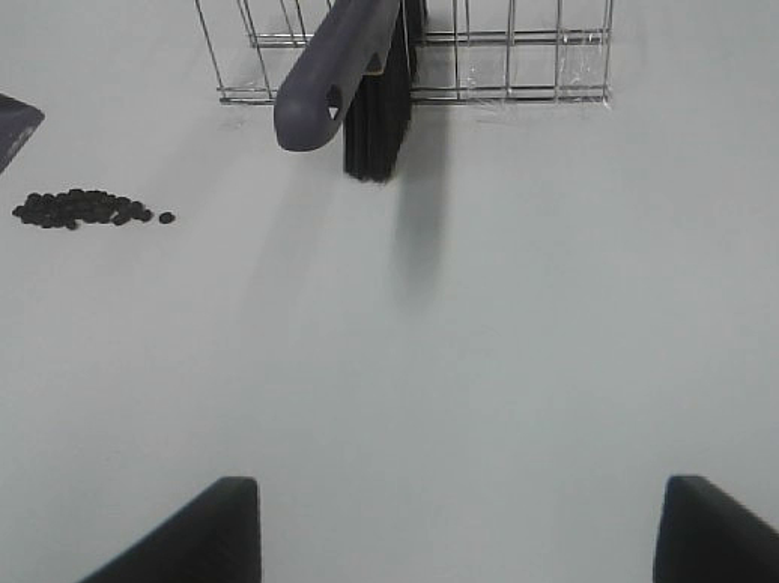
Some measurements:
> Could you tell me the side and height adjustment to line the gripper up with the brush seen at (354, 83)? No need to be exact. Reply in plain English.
Go 47 mm to the left and 55 mm up.
